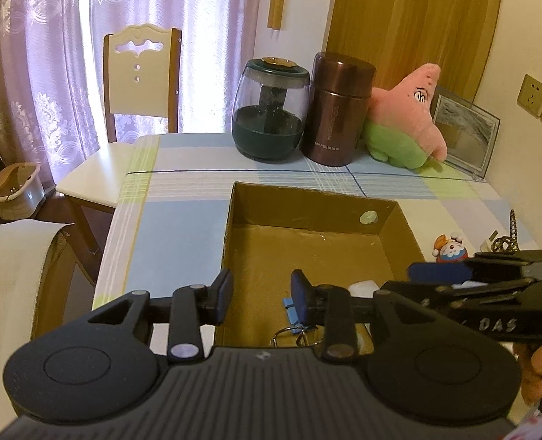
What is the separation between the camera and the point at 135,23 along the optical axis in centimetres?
84.0

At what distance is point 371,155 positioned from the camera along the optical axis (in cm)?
51.3

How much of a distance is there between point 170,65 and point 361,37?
71.7 centimetres

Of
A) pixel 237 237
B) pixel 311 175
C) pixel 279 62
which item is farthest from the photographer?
pixel 311 175

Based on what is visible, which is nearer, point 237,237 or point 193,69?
point 237,237

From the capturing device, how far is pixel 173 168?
1.310 ft

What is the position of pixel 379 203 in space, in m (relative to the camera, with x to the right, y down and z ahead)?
(0.139, -0.020, 0.323)

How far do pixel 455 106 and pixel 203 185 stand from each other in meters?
0.609

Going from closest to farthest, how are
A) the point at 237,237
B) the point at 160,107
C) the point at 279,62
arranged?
1. the point at 237,237
2. the point at 279,62
3. the point at 160,107

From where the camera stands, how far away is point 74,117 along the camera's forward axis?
1.037m

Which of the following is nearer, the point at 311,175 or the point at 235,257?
the point at 235,257

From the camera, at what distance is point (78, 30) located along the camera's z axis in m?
0.739

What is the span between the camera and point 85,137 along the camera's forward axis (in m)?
1.135

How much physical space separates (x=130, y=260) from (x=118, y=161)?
2.748 ft

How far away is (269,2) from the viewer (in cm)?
64.8

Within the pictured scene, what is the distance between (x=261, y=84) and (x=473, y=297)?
37.4 centimetres

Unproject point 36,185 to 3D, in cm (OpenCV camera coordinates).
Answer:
(-137.2, -18.6, 109.6)

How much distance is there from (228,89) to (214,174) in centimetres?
100.3

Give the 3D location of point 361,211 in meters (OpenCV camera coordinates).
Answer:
(0.117, -0.011, 0.328)

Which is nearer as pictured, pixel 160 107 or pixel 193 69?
pixel 160 107

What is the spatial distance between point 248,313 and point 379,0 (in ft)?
1.854

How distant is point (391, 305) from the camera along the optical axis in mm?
84

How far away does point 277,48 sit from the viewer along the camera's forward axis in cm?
70.1
